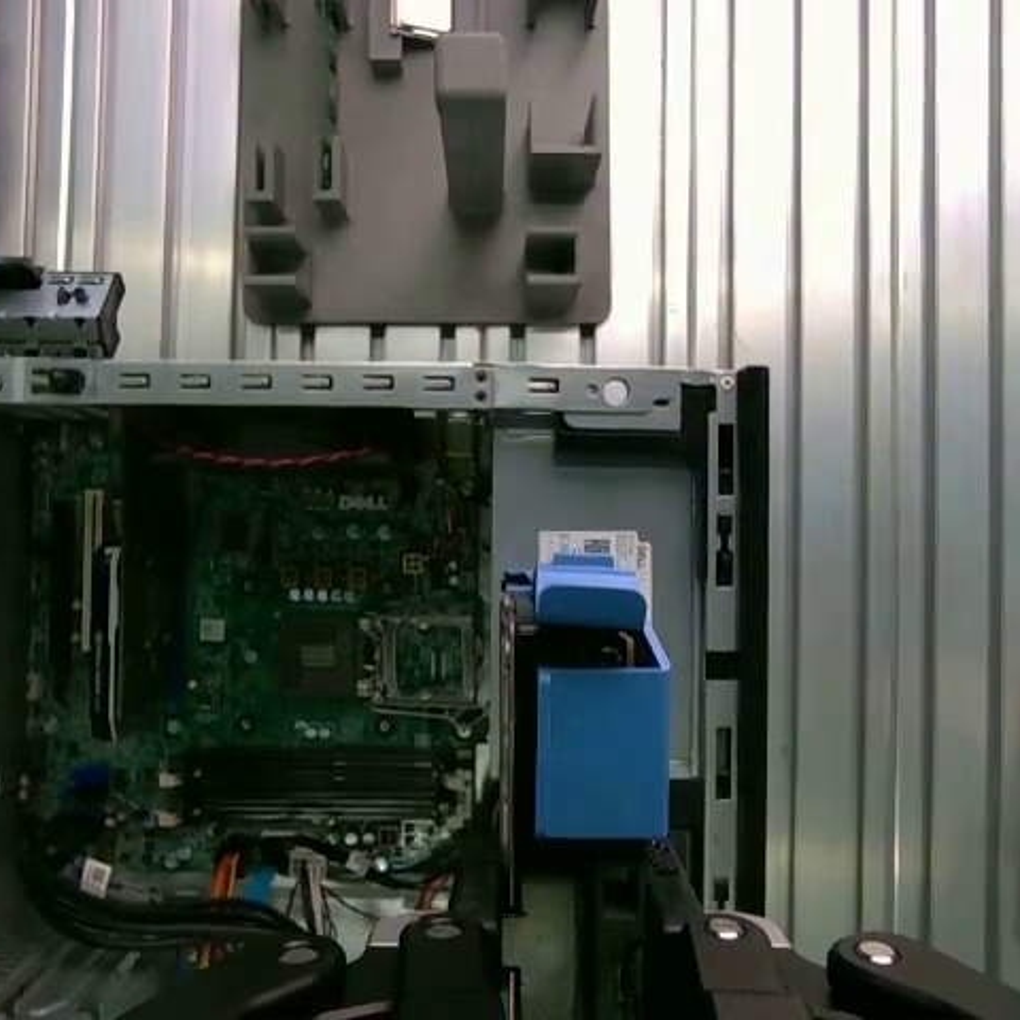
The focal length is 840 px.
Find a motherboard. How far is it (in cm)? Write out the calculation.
Pixel: (258, 621)
Edges: (29, 647), (480, 644)
Apparent size = √((480 - 29)² + (647 - 644)²) = 451 px
Actual size ≈ 24.4 cm
Depth = focal length × actual size / apparent size = 840 × 24.4 / 451 = 45.4 cm
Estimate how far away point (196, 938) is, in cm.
38.4
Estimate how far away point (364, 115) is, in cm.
47.1
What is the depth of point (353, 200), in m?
0.47
